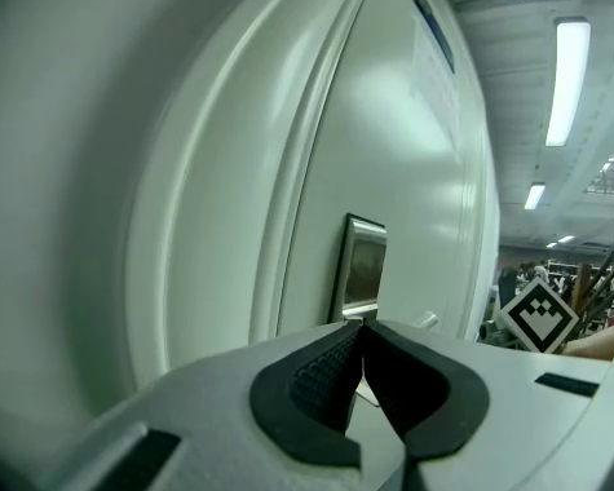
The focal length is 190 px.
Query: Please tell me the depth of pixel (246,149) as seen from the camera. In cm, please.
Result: 11.4 cm from the camera.
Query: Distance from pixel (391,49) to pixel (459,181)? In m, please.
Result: About 0.428 m apart.
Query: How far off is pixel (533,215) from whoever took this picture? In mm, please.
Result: Maybe 2007 mm.
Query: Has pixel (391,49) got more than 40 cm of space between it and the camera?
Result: no
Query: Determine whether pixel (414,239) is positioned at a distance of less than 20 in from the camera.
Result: yes
